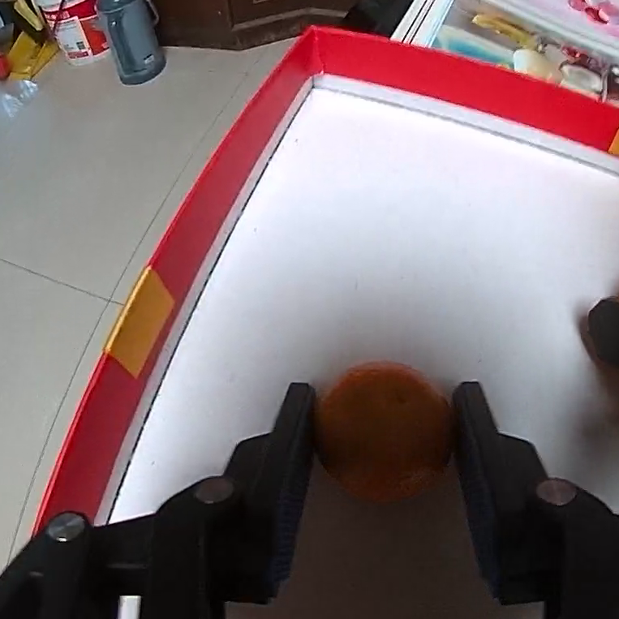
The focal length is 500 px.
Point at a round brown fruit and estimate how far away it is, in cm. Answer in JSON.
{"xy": [384, 428], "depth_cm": 9.8}
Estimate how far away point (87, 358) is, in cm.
86.7
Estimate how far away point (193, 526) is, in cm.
6.6
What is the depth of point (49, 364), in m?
0.854
